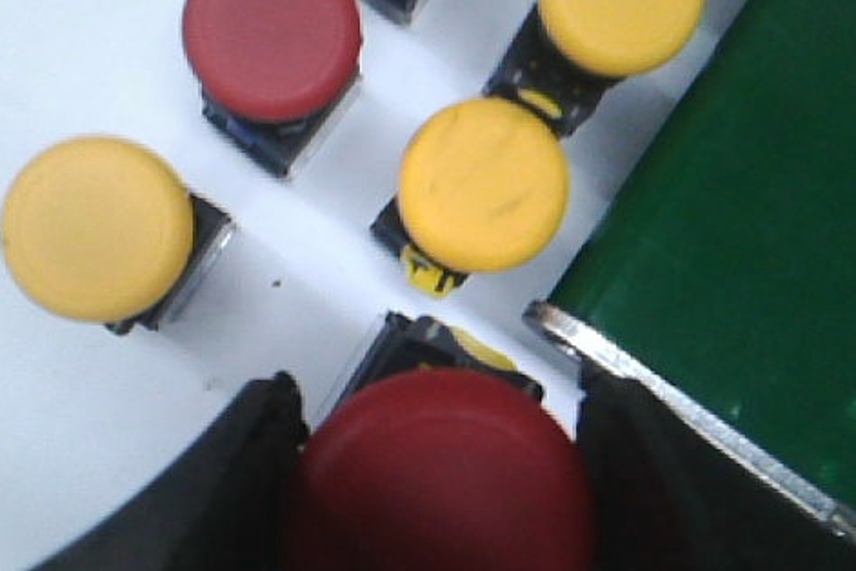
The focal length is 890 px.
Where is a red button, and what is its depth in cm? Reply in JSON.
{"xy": [271, 15], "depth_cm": 19.3}
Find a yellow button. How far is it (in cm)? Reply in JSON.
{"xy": [97, 211], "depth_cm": 18.5}
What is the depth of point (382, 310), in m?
0.266
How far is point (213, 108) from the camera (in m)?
0.238
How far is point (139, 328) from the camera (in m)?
0.257
